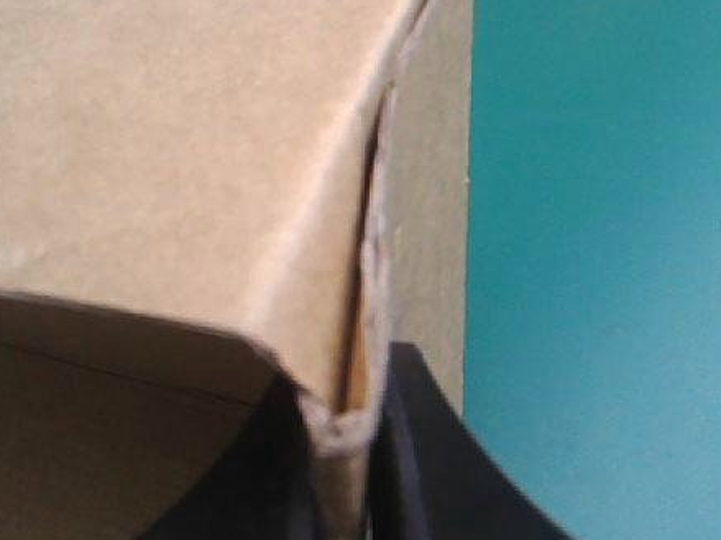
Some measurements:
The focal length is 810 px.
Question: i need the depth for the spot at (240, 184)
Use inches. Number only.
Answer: 3.6

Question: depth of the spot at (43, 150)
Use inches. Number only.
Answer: 3.9

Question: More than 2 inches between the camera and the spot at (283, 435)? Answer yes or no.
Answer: Yes.

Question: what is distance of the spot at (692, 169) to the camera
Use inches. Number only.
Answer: 12.1

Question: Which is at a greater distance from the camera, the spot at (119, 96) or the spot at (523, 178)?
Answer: spot at (523, 178)

